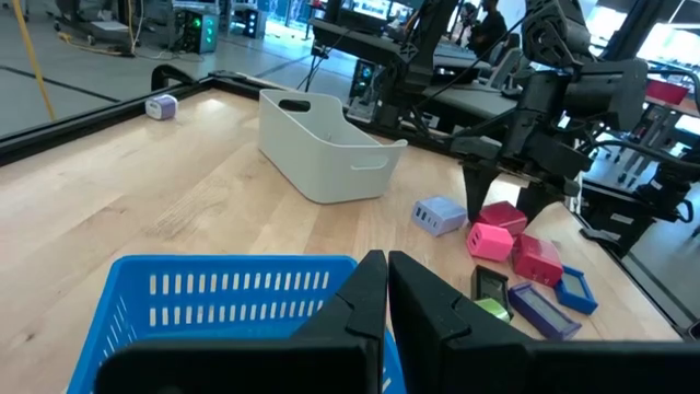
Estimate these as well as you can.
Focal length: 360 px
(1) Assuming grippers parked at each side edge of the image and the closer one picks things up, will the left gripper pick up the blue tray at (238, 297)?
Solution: yes
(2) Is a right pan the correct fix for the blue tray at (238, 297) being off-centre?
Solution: no
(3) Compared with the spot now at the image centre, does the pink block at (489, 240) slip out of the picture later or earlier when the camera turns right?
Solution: later
